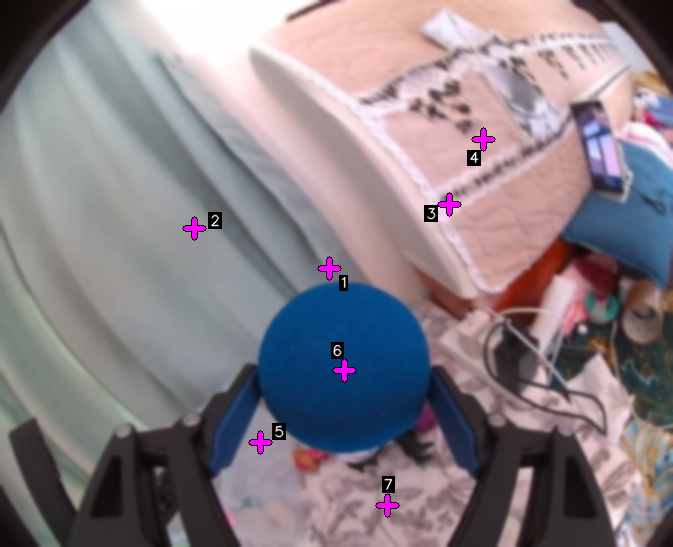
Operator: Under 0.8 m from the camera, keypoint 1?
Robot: yep
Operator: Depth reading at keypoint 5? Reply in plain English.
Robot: 0.510 m or so.
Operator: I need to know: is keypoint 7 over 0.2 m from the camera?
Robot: yep
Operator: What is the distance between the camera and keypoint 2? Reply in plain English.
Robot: Roughly 0.348 m.
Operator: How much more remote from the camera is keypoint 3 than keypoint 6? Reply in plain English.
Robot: Around 0.168 m, I think.
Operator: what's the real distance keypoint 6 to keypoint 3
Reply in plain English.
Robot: Straight line: 0.249 m.
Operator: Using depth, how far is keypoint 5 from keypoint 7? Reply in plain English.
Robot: 0.363 m or so.
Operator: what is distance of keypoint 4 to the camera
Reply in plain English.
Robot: That's 0.224 m.
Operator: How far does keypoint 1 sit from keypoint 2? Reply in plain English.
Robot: I get 0.227 m.
